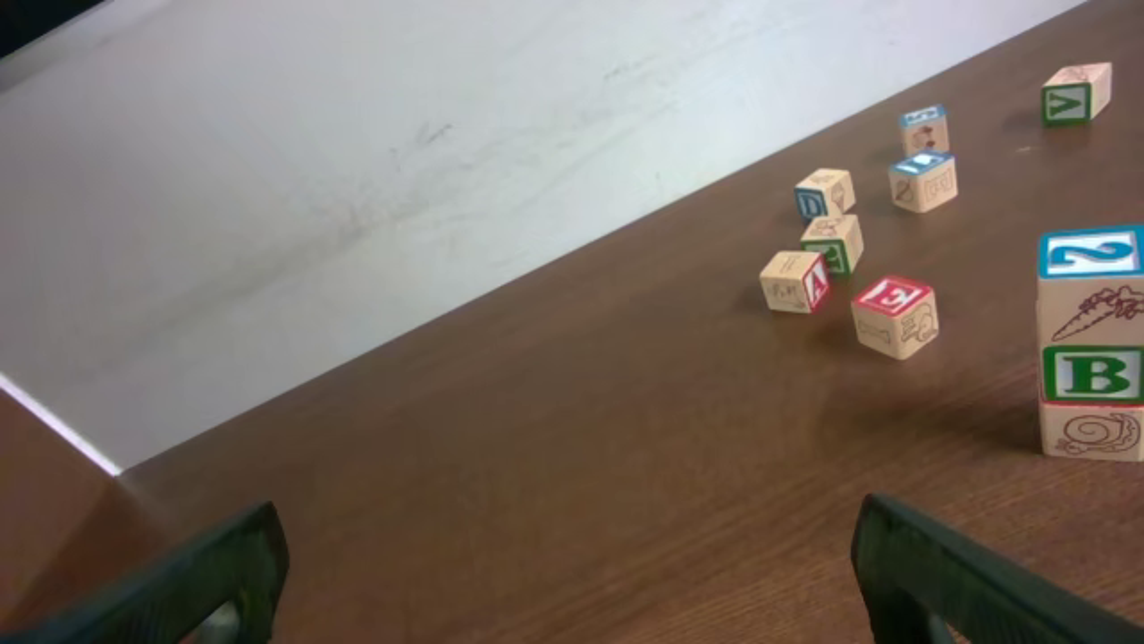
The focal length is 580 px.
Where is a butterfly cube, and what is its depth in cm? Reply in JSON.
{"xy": [896, 305], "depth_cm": 30.7}
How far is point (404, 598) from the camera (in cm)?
33.2
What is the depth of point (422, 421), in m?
0.479
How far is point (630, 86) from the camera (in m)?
0.560
